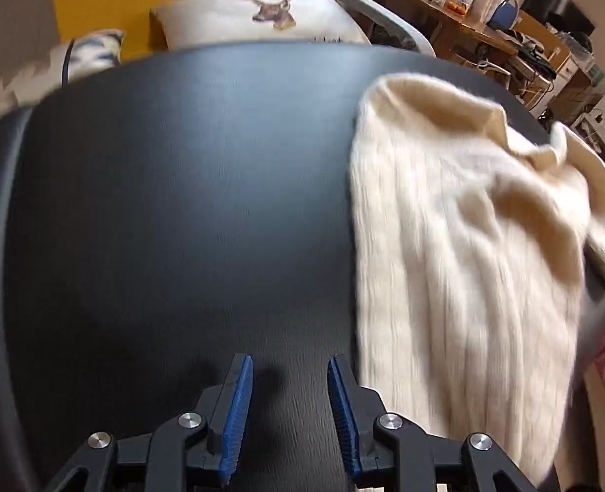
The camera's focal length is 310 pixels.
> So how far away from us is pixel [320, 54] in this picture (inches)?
Maybe 13.0 in.
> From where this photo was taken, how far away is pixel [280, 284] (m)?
I'd say 0.170 m.
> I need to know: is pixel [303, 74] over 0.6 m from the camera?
no
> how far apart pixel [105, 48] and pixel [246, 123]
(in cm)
It comes to 55.1 cm.
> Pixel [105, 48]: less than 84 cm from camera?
yes
